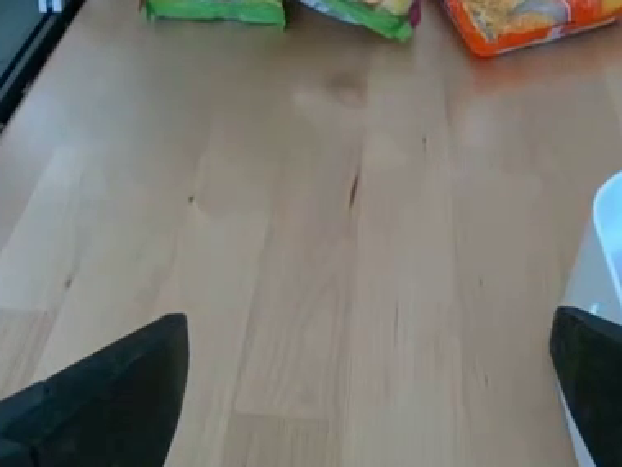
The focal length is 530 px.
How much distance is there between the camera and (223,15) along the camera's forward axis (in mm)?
385

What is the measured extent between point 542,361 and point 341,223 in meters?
0.11

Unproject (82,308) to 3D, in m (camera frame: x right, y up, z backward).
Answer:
(-0.109, -0.036, -0.254)

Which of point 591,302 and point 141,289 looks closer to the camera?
point 591,302

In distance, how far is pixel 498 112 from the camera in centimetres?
30.8

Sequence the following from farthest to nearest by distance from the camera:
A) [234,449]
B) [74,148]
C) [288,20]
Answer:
[288,20] > [74,148] > [234,449]

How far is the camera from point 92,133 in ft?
1.09

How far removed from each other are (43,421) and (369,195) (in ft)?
0.75

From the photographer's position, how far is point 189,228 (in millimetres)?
277

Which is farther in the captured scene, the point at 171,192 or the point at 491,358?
the point at 171,192

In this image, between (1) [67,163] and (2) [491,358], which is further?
(1) [67,163]

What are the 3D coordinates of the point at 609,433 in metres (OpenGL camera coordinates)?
(0.050, -0.034, -0.087)

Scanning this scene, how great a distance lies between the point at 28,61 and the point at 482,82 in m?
0.31

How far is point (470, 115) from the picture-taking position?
1.012 feet

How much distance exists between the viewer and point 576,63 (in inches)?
12.88

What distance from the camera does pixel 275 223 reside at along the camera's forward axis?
274 millimetres

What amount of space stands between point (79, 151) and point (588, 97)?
30.1cm

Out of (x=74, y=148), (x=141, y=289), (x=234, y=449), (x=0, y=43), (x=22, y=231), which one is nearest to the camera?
(x=234, y=449)

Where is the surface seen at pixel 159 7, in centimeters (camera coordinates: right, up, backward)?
(-10.7, 16.0, -38.3)

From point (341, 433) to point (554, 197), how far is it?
0.16 m

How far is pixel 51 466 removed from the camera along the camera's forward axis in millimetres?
61

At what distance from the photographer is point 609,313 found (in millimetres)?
154

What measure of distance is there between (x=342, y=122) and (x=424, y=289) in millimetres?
121
